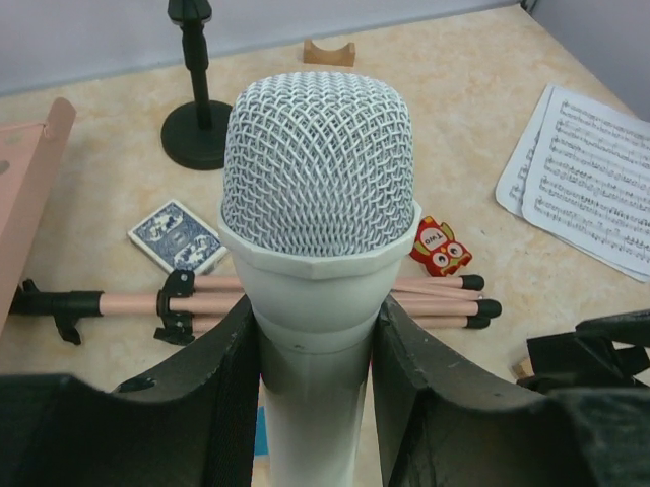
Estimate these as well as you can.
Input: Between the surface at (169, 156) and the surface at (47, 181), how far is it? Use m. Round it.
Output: 0.16 m
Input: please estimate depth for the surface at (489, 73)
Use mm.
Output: 700 mm
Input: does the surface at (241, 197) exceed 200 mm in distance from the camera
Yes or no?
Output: no
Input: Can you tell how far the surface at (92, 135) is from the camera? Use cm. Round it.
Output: 54 cm
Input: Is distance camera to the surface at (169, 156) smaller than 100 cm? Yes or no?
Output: yes
